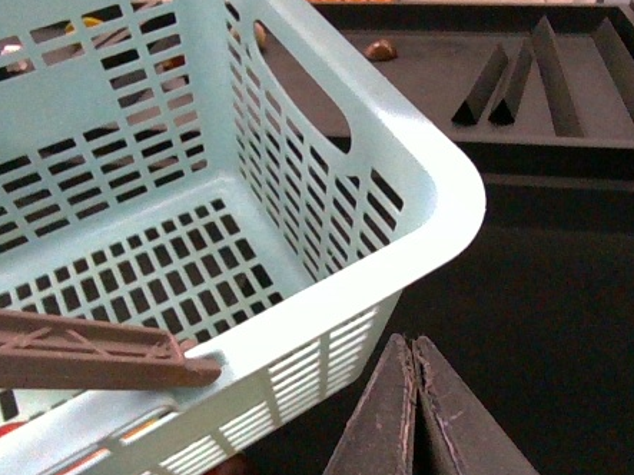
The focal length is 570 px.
Depth check: which is nearer the camera, the point at (382,231) or the point at (203,170)?
1. the point at (382,231) 2. the point at (203,170)
Answer: 1
Looking at this photo, would you say the point at (45,155) is nearer to the camera than the point at (421,459)?
1. No 2. Yes
Answer: 1
I'd like the distance from the camera to the point at (236,208).
1. 45.8 cm 2. 79.5 cm
Answer: 1
Would the point at (493,82) be farther from the viewpoint than the point at (229,435)?
1. Yes 2. No
Answer: 1
Distance, the point at (229,435) to the point at (45,155)?
1. 73.5 cm 2. 35.4 cm 3. 24.6 cm 4. 51.0 cm
Answer: 3
Find the real distance, not the image one, between the point at (236,208) and the point at (382,231).
1. 6.3 cm 2. 21.0 cm 3. 38.2 cm 4. 11.5 cm
Answer: 2
